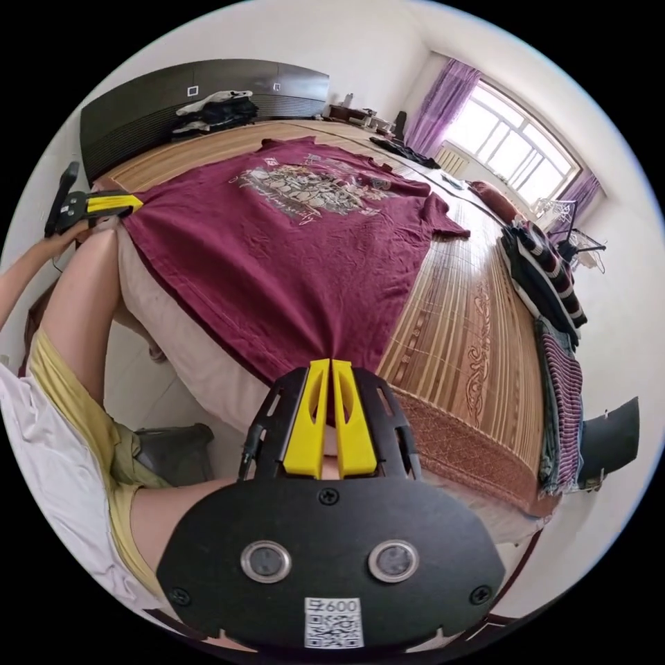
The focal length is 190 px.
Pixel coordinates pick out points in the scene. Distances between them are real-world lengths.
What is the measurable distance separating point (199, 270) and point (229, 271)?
56 mm

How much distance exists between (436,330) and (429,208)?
55.9 cm

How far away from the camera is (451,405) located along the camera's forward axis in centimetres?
24.4

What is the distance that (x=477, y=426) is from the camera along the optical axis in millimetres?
231

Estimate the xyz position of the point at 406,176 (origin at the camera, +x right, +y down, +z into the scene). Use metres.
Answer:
(0.357, -0.787, 0.704)

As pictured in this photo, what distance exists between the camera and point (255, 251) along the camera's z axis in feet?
0.98

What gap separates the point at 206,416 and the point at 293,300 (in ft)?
3.10

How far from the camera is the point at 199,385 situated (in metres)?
0.28

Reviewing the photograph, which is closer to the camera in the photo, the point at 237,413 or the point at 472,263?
the point at 237,413

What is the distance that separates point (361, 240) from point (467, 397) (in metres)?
0.36

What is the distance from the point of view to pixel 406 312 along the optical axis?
34.2 centimetres

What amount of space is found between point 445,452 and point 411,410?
0.08 meters

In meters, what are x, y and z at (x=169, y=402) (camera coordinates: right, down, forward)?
(-0.880, 0.335, 0.793)

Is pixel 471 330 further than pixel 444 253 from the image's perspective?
No

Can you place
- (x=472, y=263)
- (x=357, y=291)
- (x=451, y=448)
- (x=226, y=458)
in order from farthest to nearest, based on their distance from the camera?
(x=226, y=458) → (x=472, y=263) → (x=357, y=291) → (x=451, y=448)

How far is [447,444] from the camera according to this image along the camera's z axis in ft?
0.70

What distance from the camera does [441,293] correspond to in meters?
0.37

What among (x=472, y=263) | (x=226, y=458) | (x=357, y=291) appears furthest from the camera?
(x=226, y=458)

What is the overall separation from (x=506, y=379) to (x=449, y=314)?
0.569 feet

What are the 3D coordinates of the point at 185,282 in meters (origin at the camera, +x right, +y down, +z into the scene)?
(-0.237, -0.091, 0.251)

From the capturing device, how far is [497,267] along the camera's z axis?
49.3cm

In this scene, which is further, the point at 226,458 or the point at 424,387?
the point at 226,458

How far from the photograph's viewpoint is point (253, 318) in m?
0.26
